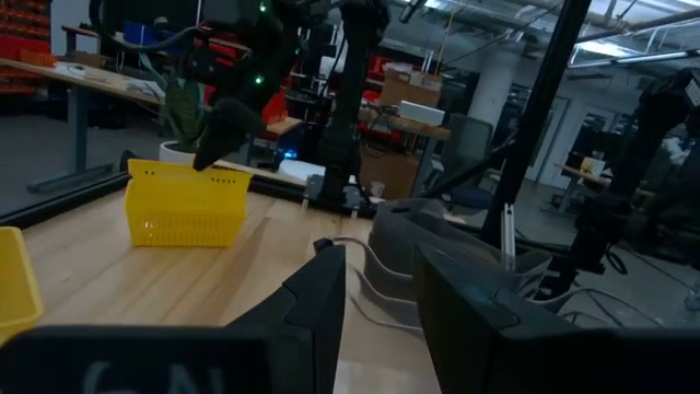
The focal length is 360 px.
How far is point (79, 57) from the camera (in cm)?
334.3
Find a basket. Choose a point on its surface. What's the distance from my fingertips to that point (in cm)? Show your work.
Where the fingertips would meet: pixel (385, 262), depth: about 11.0 cm
Basket: pixel (186, 203), depth: about 48.0 cm
Forward = object depth - fingertip depth = 48.0 - 11.0 = 37.0 cm
Right of the fingertips: about -23.6 cm
Down from the fingertips: about -1.5 cm
Total distance = sqrt(forward^2 + right^2 + down^2) = sqrt(37.0^2 + (-23.6)^2 + (-1.5)^2) = 43.9 cm
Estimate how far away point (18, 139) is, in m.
3.026
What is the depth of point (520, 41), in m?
4.836
